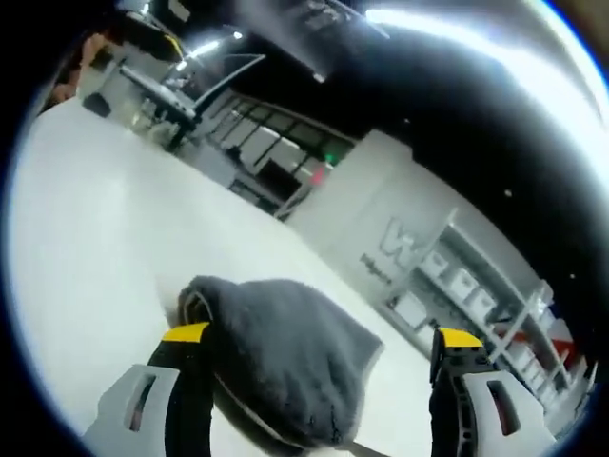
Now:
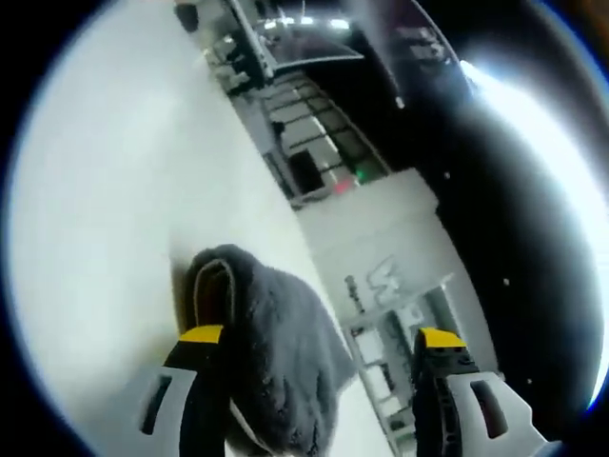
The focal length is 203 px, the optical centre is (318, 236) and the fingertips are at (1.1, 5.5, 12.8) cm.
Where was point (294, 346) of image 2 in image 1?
[291, 341]
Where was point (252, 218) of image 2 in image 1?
[233, 246]
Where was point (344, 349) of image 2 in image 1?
[363, 327]
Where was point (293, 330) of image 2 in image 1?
[286, 328]
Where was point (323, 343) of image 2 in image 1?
[331, 329]
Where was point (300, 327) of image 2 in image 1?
[295, 322]
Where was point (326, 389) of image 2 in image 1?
[341, 371]
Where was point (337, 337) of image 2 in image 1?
[350, 318]
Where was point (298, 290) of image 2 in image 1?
[284, 292]
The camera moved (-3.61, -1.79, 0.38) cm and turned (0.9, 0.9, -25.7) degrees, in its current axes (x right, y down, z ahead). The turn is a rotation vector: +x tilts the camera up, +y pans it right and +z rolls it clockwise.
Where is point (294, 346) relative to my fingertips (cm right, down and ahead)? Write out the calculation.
Same point in image 1: (291, 341)
Lens distortion: too large to triangulate
Depth: about 13.5 cm
Right of the camera: about -1.8 cm
Down from the camera: about 8.2 cm
From the fingertips = (right, down, depth) - fingertips = (-1.8, 8.2, 13.5) - (1.1, 5.5, 12.8) = (-2.9, 2.7, 0.7) cm
Between the fingers? no
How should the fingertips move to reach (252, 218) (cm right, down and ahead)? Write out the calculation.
Same point in image 1: (233, 246)
Lens distortion: too large to triangulate
Depth: about 33.0 cm
Right of the camera: about -11.1 cm
Down from the camera: about -3.1 cm
From the fingertips = (right, down, depth) - fingertips = (-11.1, -3.1, 33.0) - (1.1, 5.5, 12.8) = (-12.2, -8.6, 20.2) cm
Between the fingers? no
